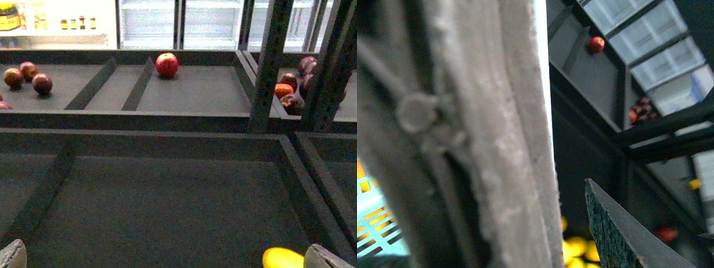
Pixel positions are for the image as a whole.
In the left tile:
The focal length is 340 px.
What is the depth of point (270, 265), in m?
0.571
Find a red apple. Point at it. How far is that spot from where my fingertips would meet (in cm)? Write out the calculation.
Where the fingertips would meet: pixel (163, 254), depth ≈ 10.0 cm
Red apple: pixel (166, 64), depth ≈ 146.7 cm
Forward = object depth - fingertip depth = 146.7 - 10.0 = 136.7 cm
Right of the fingertips ≈ 12.1 cm
Down from the fingertips ≈ -51.8 cm
Straight-line distance = √(forward² + right² + down²) = √(136.7² + 12.1² + (-51.8)²) = 146.7 cm
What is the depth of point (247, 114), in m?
0.943
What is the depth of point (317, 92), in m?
0.846
